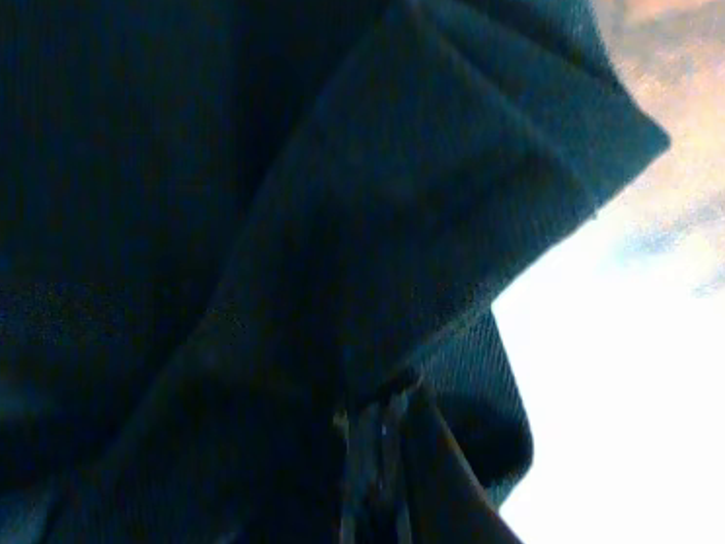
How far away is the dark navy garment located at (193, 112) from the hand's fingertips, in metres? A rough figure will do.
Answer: approximately 0.05 metres
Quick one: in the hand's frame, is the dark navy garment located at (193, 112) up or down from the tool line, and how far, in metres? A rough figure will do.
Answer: up 0.04 metres
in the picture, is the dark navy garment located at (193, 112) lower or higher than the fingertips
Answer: higher
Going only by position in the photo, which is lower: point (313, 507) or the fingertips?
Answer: point (313, 507)
